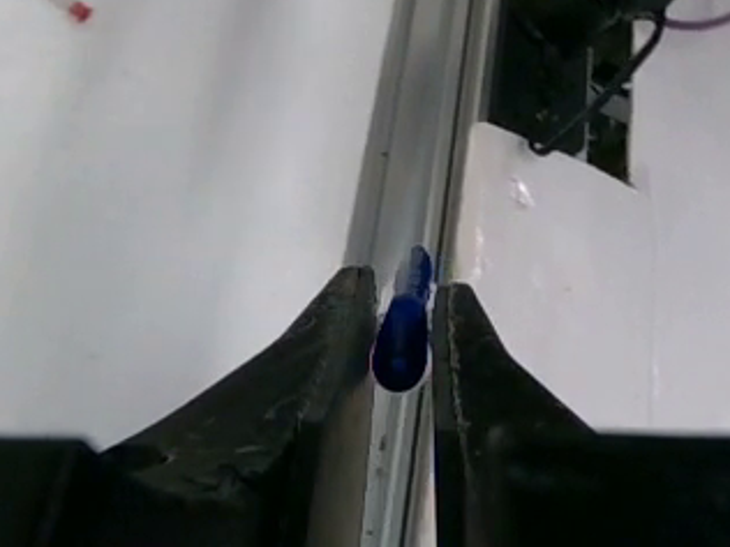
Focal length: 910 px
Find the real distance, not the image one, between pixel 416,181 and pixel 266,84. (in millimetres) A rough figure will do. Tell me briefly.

Roughly 103 mm in a straight line.

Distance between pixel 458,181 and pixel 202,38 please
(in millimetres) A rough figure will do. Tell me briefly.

I get 168 mm.

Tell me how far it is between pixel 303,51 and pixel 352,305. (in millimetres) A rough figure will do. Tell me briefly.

My estimate is 417 mm.

